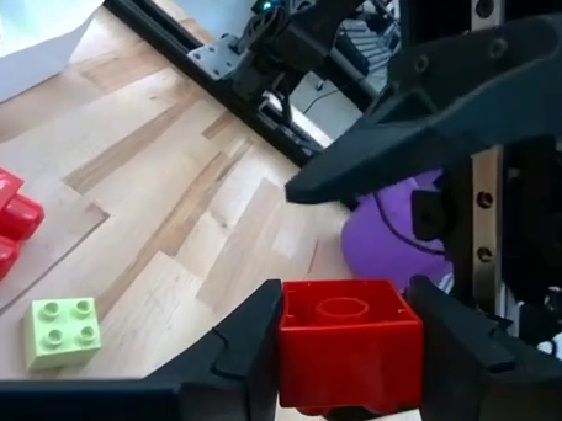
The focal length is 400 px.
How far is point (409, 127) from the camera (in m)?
0.10
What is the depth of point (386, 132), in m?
0.10
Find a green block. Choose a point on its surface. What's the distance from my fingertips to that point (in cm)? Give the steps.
Where the fingertips would meet: at (338, 295), depth ≈ 11.0 cm
Green block: at (61, 319), depth ≈ 21.6 cm
Forward = object depth - fingertip depth = 21.6 - 11.0 = 10.6 cm
Right of the fingertips ≈ -14.1 cm
Down from the fingertips ≈ 3.2 cm
Straight-line distance = √(forward² + right² + down²) = √(10.6² + (-14.1)² + 3.2²) = 17.9 cm
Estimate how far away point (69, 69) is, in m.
0.38
